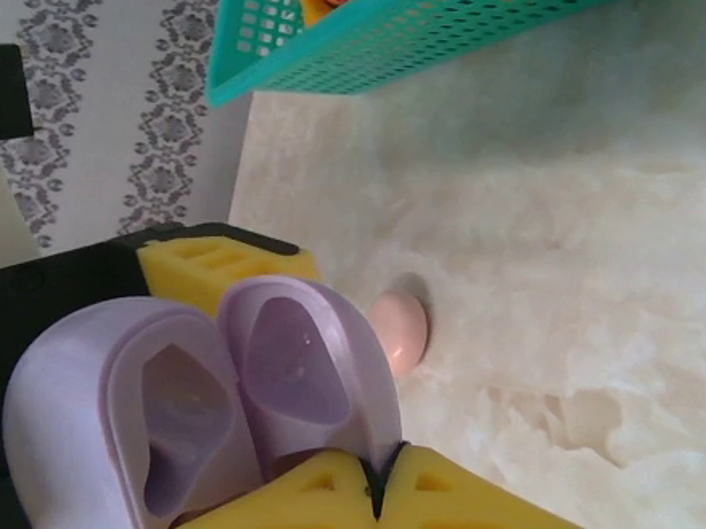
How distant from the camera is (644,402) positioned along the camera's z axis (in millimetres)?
231

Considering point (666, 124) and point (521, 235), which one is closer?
point (666, 124)

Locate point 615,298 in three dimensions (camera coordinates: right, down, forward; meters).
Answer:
(0.105, 0.014, 0.250)

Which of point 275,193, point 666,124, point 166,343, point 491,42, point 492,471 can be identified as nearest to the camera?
point 166,343

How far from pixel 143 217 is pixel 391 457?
681mm

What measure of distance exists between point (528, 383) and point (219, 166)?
0.552 metres

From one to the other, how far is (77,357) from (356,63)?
1.033 feet

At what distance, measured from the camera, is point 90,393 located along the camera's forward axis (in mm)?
75

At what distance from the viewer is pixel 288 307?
0.288 ft

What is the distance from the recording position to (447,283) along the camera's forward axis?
345mm

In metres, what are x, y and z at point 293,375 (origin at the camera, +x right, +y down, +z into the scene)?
(-0.008, 0.016, 0.090)

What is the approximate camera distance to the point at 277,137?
61.5 cm

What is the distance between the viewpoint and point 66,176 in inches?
26.66

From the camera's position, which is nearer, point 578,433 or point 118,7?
point 578,433

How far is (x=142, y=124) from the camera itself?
0.709 metres

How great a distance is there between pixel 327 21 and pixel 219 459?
0.233 m

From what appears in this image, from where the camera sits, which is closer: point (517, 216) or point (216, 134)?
point (517, 216)

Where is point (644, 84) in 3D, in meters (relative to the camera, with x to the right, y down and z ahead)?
(0.120, -0.074, 0.253)

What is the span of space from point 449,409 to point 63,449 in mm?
268

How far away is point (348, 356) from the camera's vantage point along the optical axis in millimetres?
82

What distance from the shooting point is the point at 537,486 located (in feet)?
0.881

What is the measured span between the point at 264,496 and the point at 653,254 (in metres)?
0.206

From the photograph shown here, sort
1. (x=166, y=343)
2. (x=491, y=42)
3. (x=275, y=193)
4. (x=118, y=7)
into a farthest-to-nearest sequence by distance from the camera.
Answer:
(x=118, y=7) > (x=275, y=193) > (x=491, y=42) > (x=166, y=343)
